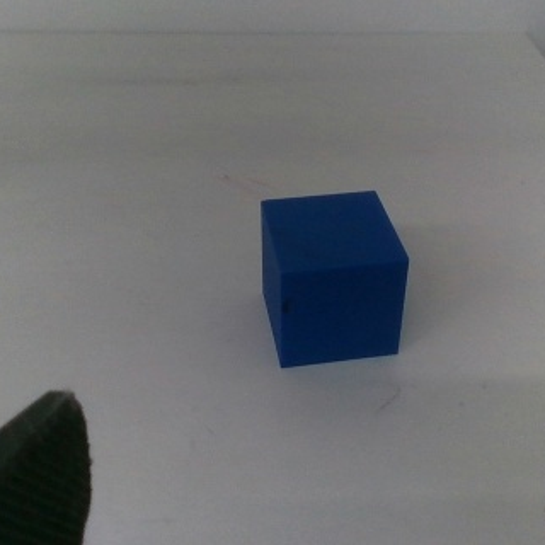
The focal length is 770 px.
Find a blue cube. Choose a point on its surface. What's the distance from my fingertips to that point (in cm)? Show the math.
Where the fingertips would meet: pixel (320, 450), depth ≈ 11.9 cm
Blue cube: pixel (336, 261), depth ≈ 28.8 cm
Forward = object depth - fingertip depth = 28.8 - 11.9 = 16.9 cm
Right of the fingertips ≈ 1.6 cm
Down from the fingertips ≈ -2.5 cm
Distance = sqrt(forward^2 + right^2 + down^2) = sqrt(16.9^2 + 1.6^2 + (-2.5)^2) = 17.2 cm
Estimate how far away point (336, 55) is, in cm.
59.0
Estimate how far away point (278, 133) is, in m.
0.483
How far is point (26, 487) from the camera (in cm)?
9.4
